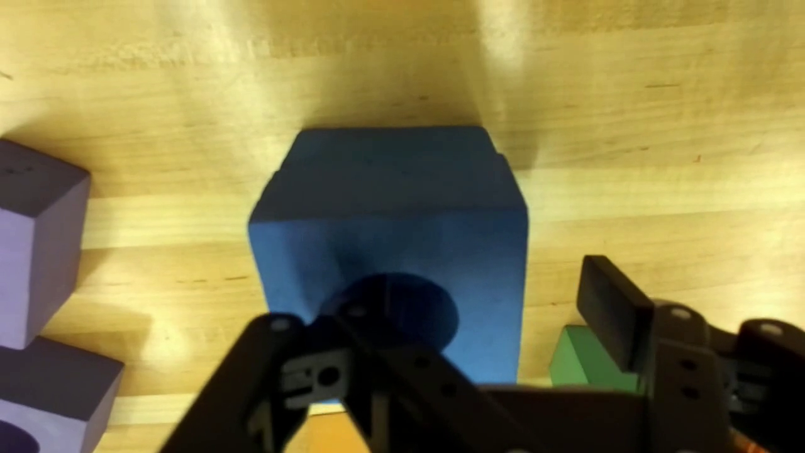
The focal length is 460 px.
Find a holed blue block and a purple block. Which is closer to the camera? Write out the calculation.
Holed blue block: at (390, 209), depth ≈ 12.3 cm
Purple block: at (43, 183), depth ≈ 17.5 cm
Comparison: 12.3 < 17.5
Answer: holed blue block
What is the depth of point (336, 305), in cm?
13.1
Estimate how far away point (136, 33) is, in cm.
16.2
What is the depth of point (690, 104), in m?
0.176
